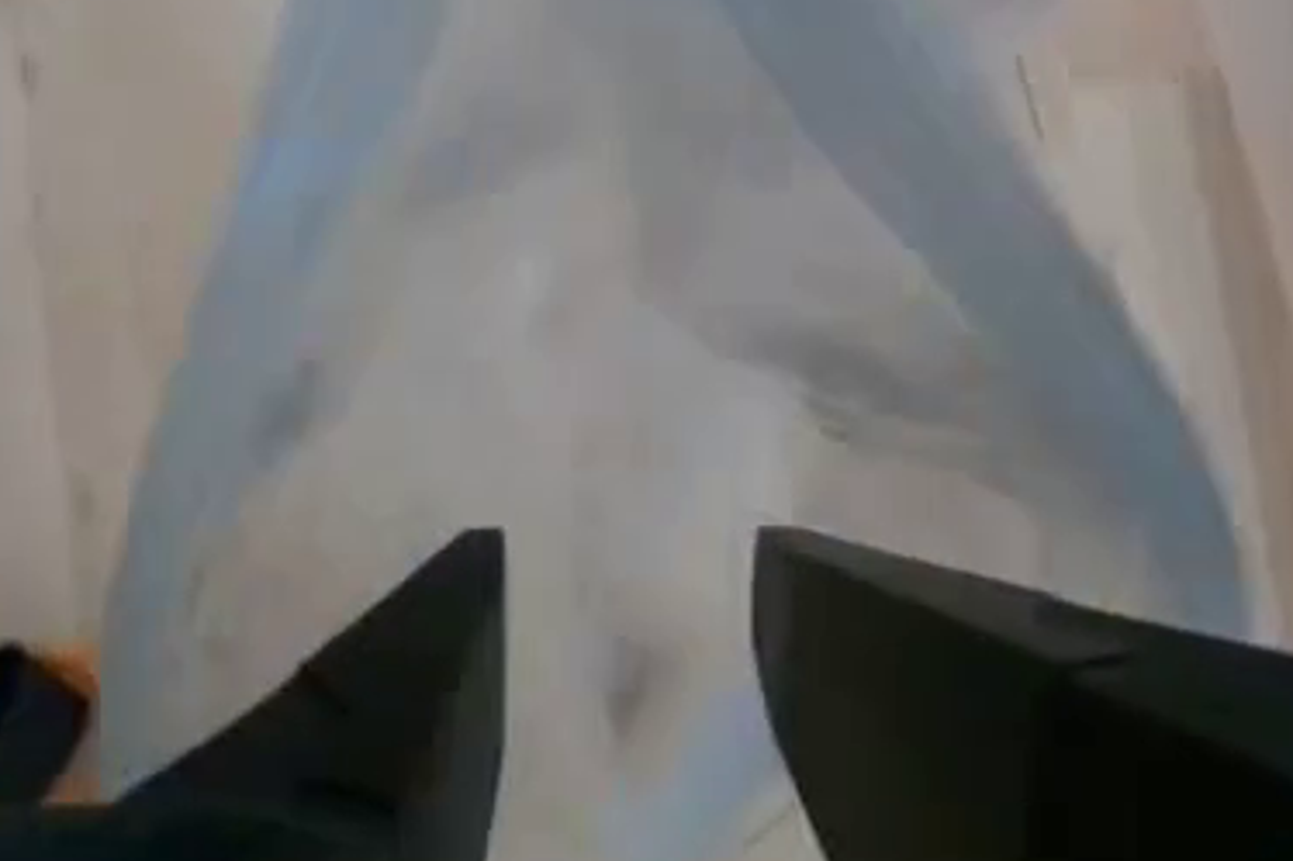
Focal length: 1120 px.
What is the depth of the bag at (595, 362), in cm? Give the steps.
Physical size ≈ 21.8 cm
Opposite edges: (220, 247), (1235, 558)
Size in the image = √((1235 - 220)² + (558 - 247)²) = 1062 px
Depth = focal length × physical size / size in the image = 1120 × 21.8 / 1062 = 23.0 cm
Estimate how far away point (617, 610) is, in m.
0.205
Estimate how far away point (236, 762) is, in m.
0.061
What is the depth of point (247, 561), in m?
0.193
